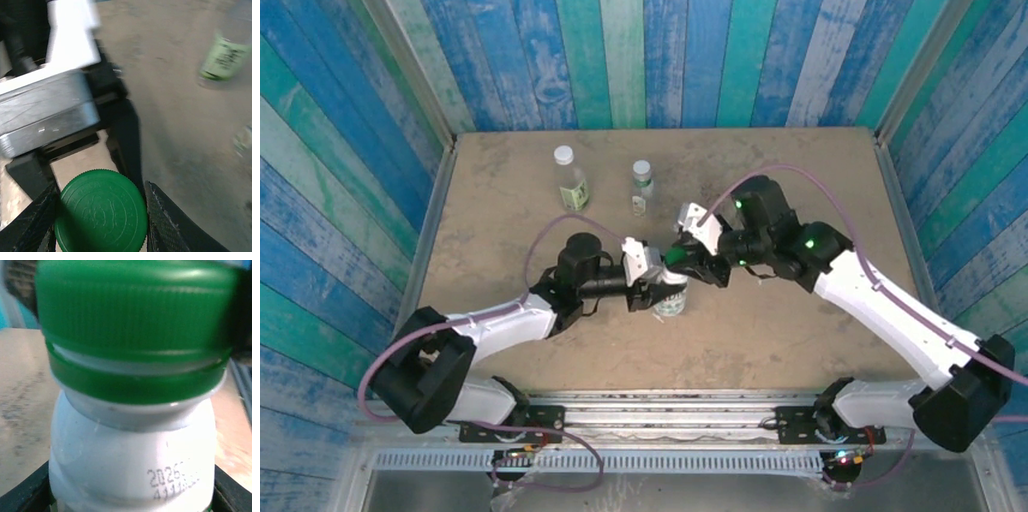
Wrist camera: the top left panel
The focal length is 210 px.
How far am I from the green cap at (101, 212), measured at the fingertips?
-> 1.7 centimeters.
